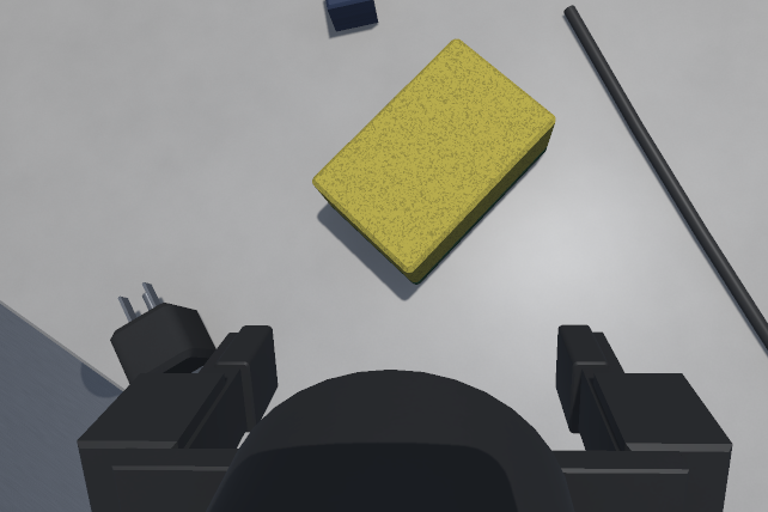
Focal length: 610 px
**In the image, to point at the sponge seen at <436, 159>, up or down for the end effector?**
up

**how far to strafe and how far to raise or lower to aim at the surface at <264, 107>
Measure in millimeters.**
left: 91 and up: 51

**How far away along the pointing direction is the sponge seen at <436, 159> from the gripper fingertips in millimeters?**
120

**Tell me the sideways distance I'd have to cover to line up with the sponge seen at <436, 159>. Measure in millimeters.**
right: 3

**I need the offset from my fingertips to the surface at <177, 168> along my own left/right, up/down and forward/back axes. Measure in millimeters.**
left: 135, up: 21 and forward: 164

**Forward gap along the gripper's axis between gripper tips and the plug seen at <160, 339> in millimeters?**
88

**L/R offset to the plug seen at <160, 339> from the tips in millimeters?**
left: 117

